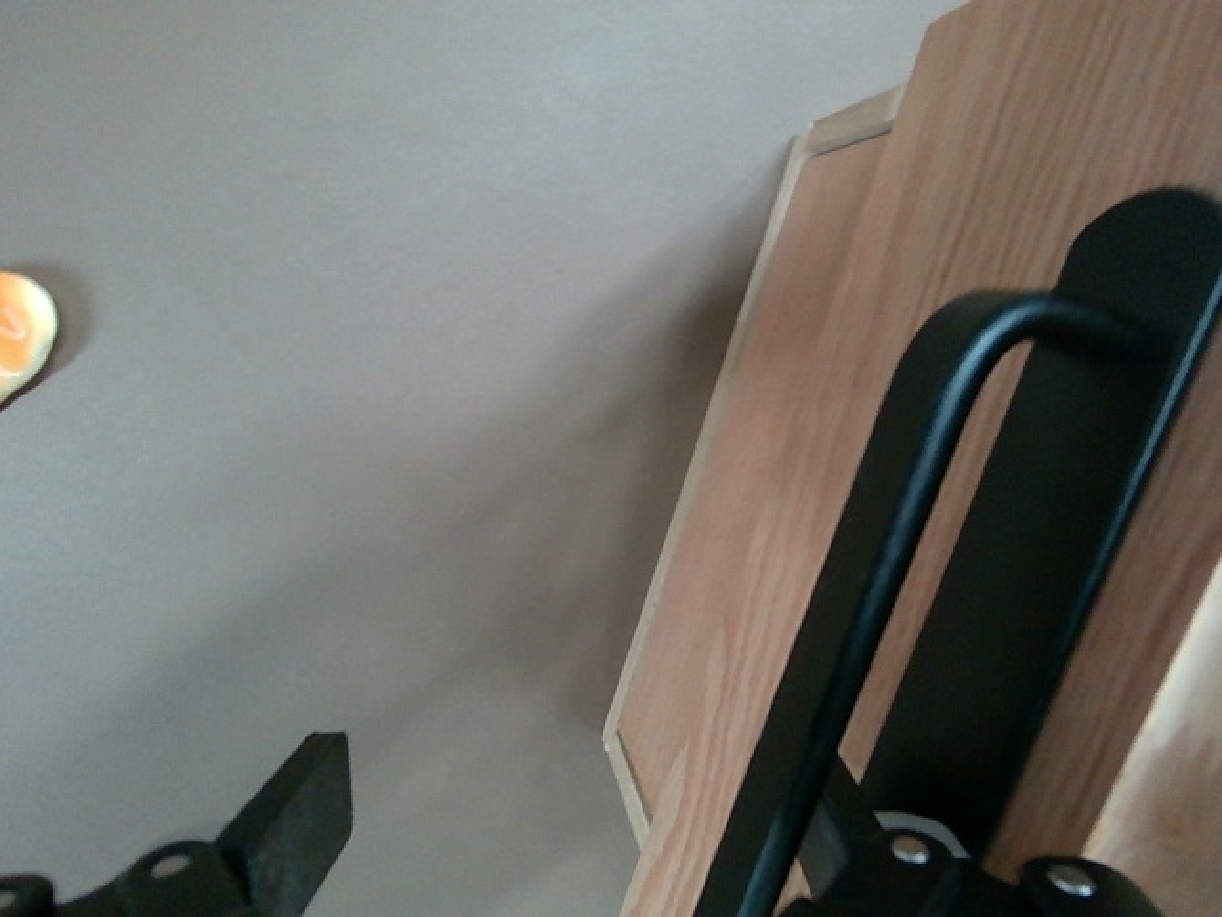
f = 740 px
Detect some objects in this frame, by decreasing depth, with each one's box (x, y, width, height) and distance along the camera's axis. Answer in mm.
1. orange and white object: [0, 271, 59, 134], 286 mm
2. wooden cabinet door: [609, 0, 613, 917], 163 mm

